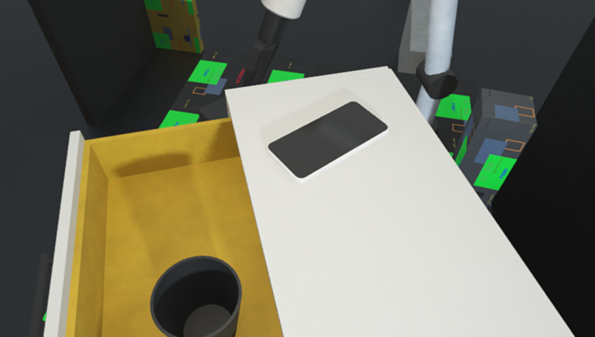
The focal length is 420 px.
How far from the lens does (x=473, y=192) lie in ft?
1.559

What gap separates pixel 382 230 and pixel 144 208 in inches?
13.11

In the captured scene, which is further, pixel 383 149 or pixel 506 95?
pixel 506 95

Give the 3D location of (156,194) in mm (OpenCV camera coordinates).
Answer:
(-201, 37, 599)

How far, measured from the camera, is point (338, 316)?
37.8 centimetres

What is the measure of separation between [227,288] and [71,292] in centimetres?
15.5

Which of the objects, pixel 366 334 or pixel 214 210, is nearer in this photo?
pixel 366 334

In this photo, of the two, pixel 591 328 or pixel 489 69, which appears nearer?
pixel 591 328

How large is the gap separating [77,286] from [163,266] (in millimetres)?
113

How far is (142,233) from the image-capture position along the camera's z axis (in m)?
0.556

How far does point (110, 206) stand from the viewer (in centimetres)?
58.3

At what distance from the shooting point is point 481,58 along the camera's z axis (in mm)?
2530

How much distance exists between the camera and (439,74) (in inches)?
28.67

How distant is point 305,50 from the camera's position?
2.555 meters

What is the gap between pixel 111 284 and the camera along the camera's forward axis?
1.665ft

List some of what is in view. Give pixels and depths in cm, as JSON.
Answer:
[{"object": "box", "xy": [494, 140], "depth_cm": 62.7}, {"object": "phone", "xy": [326, 141], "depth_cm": 51.3}, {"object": "cup", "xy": [197, 299], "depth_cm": 47.6}]

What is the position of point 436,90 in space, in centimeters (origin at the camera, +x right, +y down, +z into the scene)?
(24.7, -13.9, 74.6)

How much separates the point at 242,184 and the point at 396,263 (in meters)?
0.276
